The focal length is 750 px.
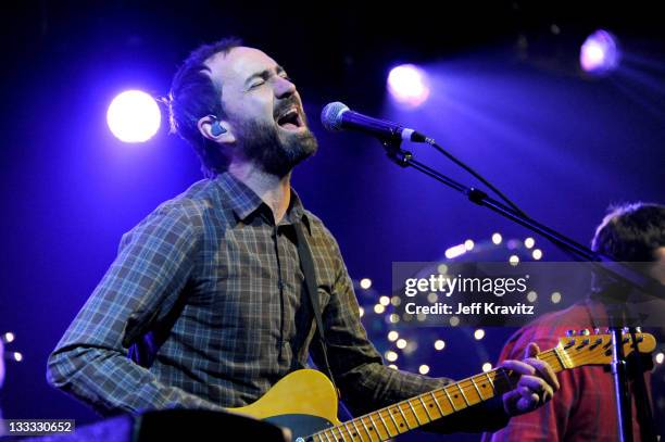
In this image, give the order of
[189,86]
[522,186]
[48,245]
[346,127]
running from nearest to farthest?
[346,127]
[189,86]
[48,245]
[522,186]

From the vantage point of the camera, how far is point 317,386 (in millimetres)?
2463

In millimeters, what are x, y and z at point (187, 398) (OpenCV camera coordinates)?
(-447, 545, 2307)

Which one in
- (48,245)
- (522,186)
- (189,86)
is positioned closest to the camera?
(189,86)

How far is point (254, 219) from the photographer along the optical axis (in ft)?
9.20

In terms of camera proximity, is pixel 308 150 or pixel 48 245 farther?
pixel 48 245

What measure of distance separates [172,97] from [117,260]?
3.24 feet

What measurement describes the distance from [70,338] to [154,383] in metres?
0.29

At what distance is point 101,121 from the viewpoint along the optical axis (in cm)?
476

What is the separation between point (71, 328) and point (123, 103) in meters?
2.69

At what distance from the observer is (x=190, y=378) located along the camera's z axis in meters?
2.51

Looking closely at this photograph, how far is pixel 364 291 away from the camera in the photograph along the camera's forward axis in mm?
5141

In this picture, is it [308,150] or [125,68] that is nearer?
[308,150]

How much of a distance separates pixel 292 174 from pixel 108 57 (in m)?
1.41

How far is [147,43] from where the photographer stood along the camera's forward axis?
4.86m

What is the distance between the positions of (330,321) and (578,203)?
3.11 m

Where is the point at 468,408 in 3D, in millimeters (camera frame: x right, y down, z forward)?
(492, 679, 2705)

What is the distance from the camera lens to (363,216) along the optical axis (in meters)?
5.29

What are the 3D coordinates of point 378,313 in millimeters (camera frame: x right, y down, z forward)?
(315, 630, 5109)

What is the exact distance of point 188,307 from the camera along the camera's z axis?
2549 mm

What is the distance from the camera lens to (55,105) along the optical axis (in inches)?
184

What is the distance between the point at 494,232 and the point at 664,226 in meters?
1.59
